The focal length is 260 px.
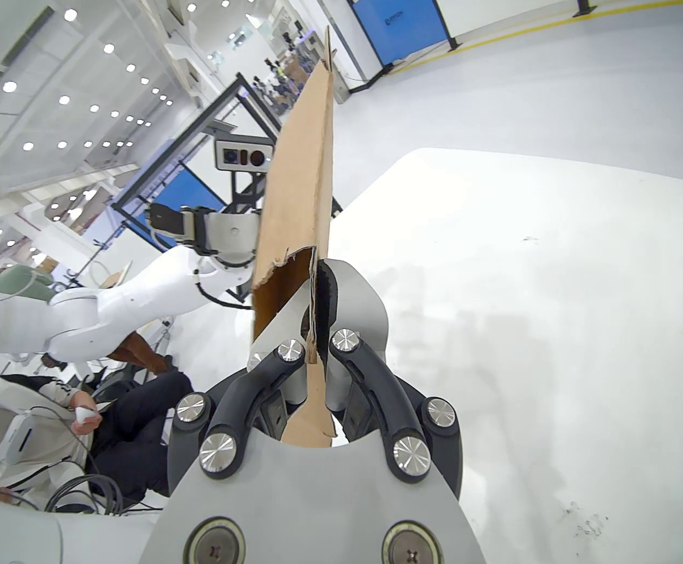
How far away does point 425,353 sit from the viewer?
0.998 ft

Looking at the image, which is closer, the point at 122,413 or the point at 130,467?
the point at 130,467

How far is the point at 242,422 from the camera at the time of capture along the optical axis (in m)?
0.064

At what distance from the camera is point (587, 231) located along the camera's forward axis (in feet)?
0.901

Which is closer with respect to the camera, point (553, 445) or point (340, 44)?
point (553, 445)

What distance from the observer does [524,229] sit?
1.053 ft

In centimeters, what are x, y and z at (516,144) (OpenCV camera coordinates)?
(99.0, -78.2, 143.9)

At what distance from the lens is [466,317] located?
300 mm

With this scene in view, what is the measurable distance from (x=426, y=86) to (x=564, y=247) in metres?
3.268

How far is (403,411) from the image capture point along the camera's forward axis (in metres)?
0.068

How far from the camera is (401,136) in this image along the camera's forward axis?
7.641ft

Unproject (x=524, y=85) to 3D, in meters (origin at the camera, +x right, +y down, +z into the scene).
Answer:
(1.267, -1.357, 1.697)

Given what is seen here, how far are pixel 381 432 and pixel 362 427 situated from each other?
0.014 metres

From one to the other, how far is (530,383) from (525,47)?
2981mm

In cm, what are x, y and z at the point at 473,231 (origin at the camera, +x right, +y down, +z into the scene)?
(18.0, -7.0, 36.6)

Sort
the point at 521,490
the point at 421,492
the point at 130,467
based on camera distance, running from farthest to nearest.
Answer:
the point at 130,467
the point at 521,490
the point at 421,492

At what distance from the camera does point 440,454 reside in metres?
0.065

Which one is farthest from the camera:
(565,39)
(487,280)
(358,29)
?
(358,29)

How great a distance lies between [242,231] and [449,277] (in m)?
0.261

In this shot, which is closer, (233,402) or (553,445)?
(233,402)

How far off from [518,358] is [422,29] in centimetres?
412.4

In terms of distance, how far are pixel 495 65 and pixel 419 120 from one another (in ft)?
2.514

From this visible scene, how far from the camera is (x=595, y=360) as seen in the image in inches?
8.36
